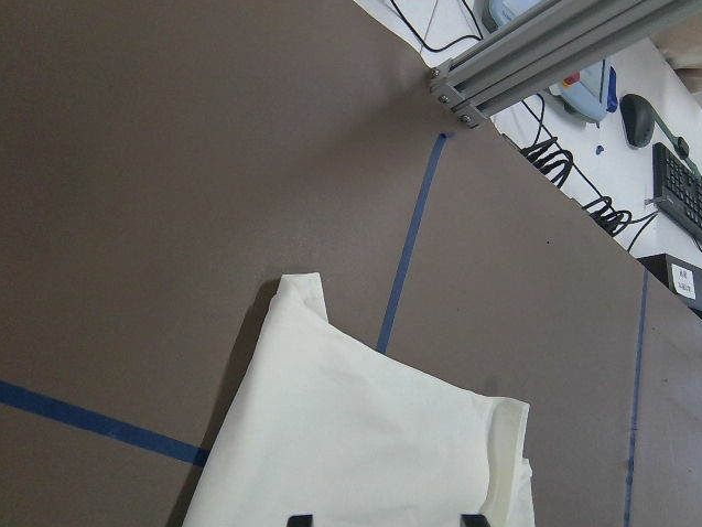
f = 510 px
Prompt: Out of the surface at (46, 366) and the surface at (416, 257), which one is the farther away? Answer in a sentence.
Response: The surface at (416, 257) is the farther one.

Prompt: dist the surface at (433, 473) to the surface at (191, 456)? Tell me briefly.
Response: Around 203 millimeters.

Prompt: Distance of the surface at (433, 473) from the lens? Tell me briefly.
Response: Somewhere near 418 millimeters.

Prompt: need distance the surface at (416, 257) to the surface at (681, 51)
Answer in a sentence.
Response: The distance is about 1090 millimeters.

